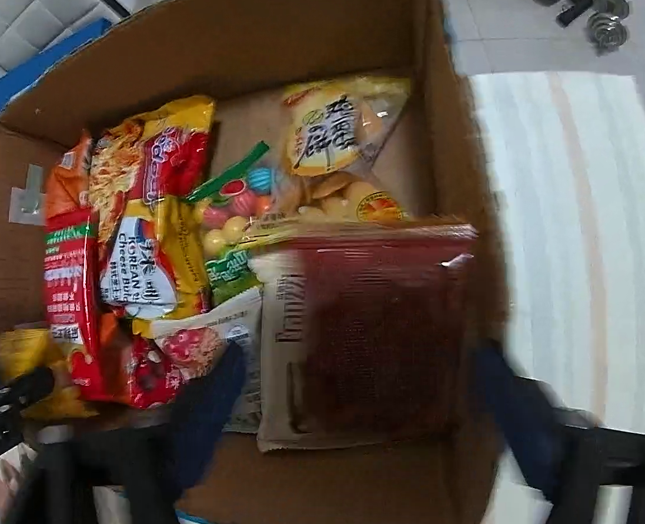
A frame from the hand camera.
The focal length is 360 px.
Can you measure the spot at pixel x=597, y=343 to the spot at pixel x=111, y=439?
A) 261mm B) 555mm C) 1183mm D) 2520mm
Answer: A)
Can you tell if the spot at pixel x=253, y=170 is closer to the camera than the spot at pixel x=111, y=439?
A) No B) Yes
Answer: A)
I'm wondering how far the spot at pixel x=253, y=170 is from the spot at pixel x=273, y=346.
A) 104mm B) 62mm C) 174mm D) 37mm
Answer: A)
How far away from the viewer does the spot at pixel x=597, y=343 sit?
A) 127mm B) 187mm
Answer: B)
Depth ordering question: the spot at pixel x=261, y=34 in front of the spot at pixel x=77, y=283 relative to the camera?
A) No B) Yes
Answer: B)
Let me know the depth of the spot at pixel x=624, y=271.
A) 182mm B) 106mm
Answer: A)
